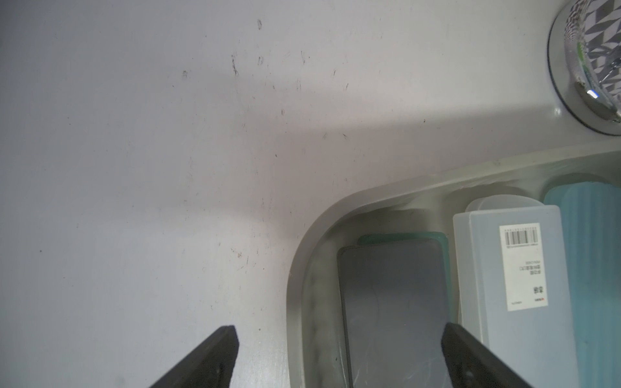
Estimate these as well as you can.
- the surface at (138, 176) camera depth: 0.18 m
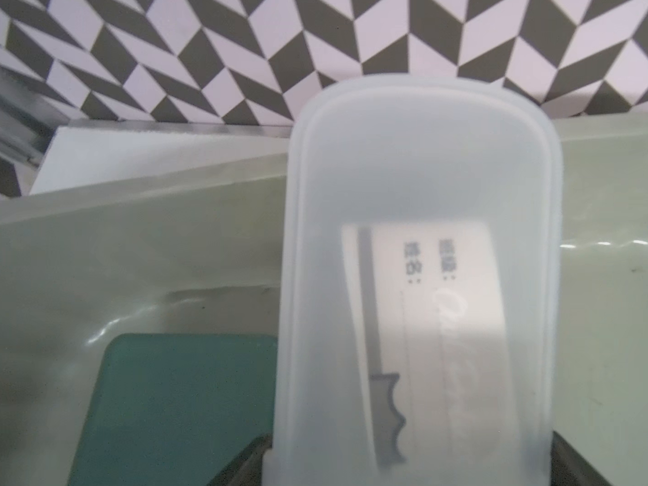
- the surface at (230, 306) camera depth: 0.17 m
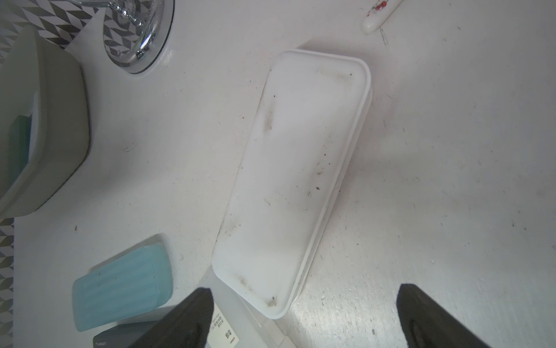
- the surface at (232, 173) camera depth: 0.22 m
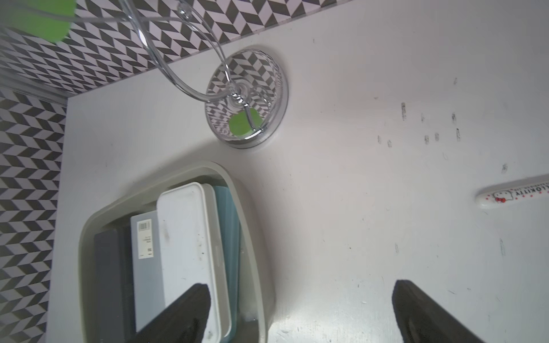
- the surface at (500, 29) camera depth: 0.22 m
